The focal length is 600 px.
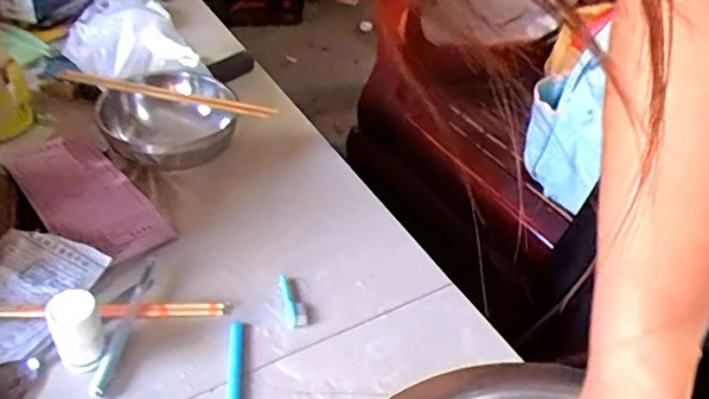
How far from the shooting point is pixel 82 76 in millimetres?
683

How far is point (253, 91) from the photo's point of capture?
2.674 ft

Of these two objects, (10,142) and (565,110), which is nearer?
(10,142)

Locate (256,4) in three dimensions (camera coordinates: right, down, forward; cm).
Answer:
(-30.8, -61.2, 187.8)

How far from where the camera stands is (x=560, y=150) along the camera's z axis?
2.761 feet

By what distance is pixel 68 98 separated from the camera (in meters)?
0.78

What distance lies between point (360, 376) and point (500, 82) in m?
0.82

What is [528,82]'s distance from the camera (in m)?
1.19

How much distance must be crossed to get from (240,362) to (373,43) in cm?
152.0

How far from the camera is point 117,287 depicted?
1.737ft

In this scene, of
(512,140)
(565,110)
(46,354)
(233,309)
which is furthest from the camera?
(512,140)

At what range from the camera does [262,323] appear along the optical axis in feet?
1.71

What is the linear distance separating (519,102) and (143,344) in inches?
35.92

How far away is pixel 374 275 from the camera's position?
580 mm

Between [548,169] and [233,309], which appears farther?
[548,169]

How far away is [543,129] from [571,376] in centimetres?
55.2

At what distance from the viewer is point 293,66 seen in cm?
177.1

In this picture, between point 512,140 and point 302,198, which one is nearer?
point 302,198

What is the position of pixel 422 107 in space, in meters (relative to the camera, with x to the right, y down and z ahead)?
(0.120, -0.163, 1.059)

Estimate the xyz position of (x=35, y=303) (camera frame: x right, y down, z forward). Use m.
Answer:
(-0.269, 0.088, 0.504)

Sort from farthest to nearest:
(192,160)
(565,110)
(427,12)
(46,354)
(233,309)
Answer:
(427,12) → (565,110) → (192,160) → (233,309) → (46,354)

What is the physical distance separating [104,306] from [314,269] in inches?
7.43

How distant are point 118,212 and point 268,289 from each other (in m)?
0.17
